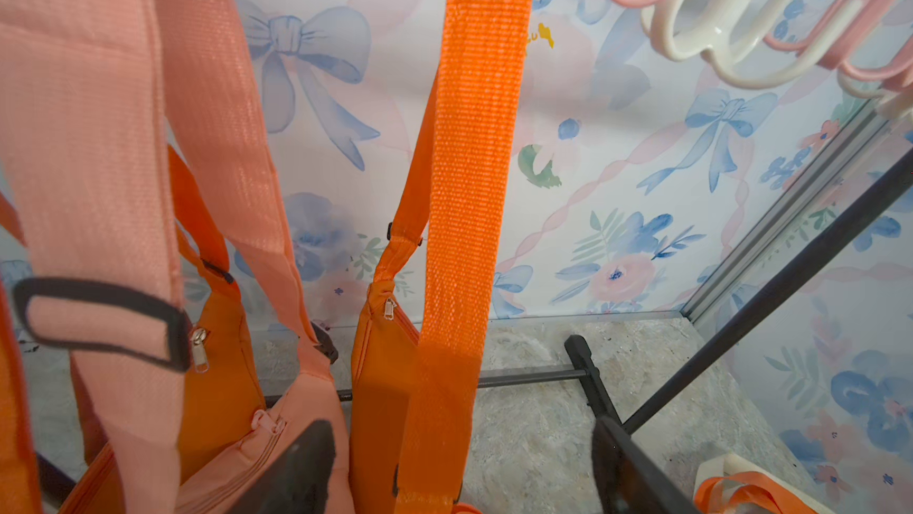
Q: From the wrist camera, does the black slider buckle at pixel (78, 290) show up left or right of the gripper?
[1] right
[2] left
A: 2
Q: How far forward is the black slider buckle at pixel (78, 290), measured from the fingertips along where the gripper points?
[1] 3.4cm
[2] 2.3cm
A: 2
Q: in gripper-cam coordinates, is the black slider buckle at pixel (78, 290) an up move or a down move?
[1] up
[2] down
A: 1
